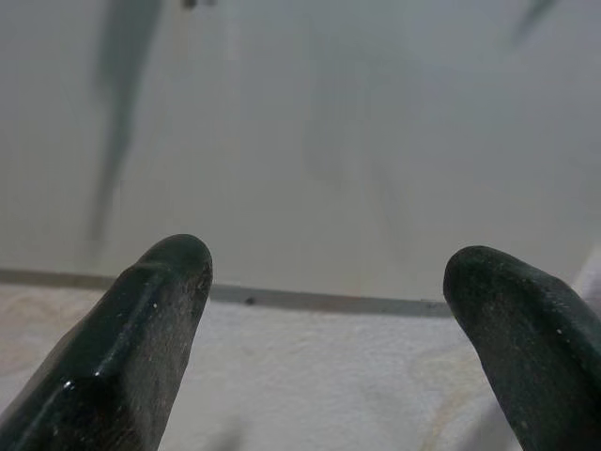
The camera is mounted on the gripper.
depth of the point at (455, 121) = 14.3 centimeters
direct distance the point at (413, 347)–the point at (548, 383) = 14.4 centimeters
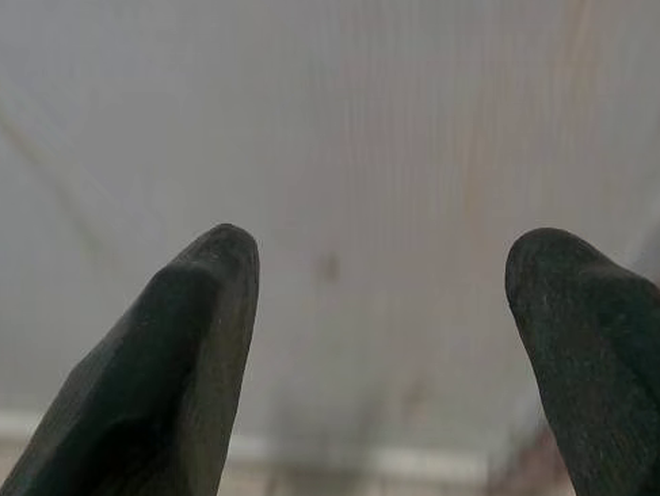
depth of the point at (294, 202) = 27.6 centimeters
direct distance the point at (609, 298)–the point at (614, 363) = 1.0 centimeters
